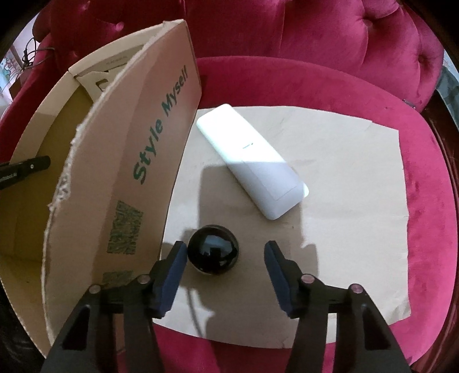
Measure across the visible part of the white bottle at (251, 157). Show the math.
Actual size ≈ 4.4 cm
Endpoints: (232, 172), (269, 144)
Apparent size = √((269 − 232)² + (172 − 144)²) = 46 px
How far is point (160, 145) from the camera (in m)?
0.132
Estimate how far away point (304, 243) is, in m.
0.143
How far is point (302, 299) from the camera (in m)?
0.064
